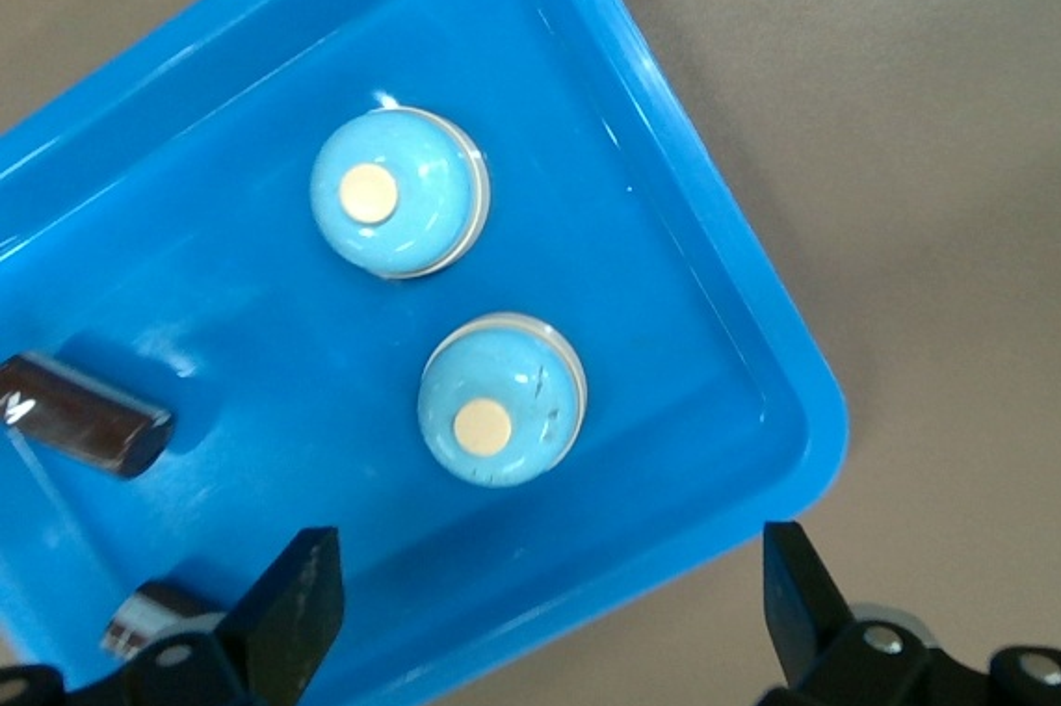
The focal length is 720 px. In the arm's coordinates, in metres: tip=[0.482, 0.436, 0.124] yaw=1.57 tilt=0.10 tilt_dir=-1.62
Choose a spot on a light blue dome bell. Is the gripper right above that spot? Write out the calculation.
Light blue dome bell: pixel (398, 184)
Where the gripper would land: (601, 391)
Error right in the image ~ -0.065 m
Error up in the image ~ 0.082 m
Image right, in the arm's axes = (cos(yaw), sin(yaw)) = (cos(1.57), sin(1.57)) = (0.001, 1.000)
Image up, in the arm's axes = (-sin(yaw), cos(yaw)) = (-1.000, 0.001)
Move = error right * image right + error up * image up = -0.065 * (0.001, 1.000) + 0.082 * (-1.000, 0.001) = (-0.082, -0.065) m
Target = tip + move = (0.482, 0.436) + (-0.082, -0.065) = (0.400, 0.371) m
Length of the move = sqrt((-0.082)**2 + (-0.065)**2) = 0.105 m
Lined up (within 0.02 m)? 0.105 >= 0.02, so no
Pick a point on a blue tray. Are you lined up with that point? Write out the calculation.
Blue tray: pixel (168, 262)
Where the gripper would land: (601, 391)
Error right in the image ~ -0.177 m
Error up in the image ~ 0.053 m
Image right, in the arm's axes = (cos(yaw), sin(yaw)) = (cos(1.57), sin(1.57)) = (0.001, 1.000)
Image up, in the arm's axes = (-sin(yaw), cos(yaw)) = (-1.000, 0.001)
Move = error right * image right + error up * image up = -0.177 * (0.001, 1.000) + 0.053 * (-1.000, 0.001) = (-0.053, -0.177) m
Target = tip + move = (0.482, 0.436) + (-0.053, -0.177) = (0.429, 0.259) m
Length of the move = sqrt((-0.053)**2 + (-0.177)**2) = 0.185 m
Lined up (within 0.02 m)? 0.185 >= 0.02, so no
